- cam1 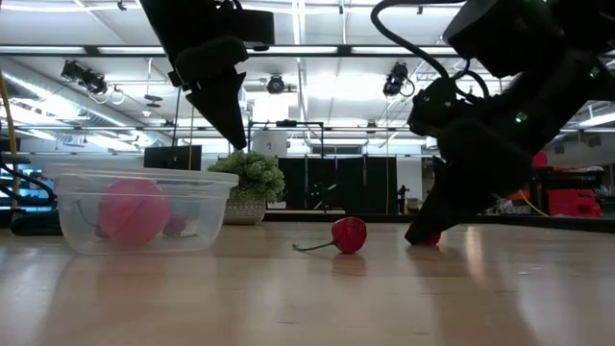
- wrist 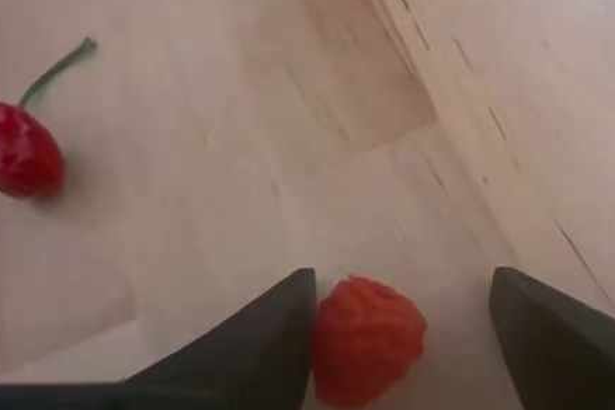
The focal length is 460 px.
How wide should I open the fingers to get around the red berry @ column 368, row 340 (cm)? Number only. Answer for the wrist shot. 2.6
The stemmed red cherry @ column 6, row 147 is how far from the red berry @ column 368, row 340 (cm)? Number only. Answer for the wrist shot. 9.5
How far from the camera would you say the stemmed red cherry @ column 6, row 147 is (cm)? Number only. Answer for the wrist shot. 10.6
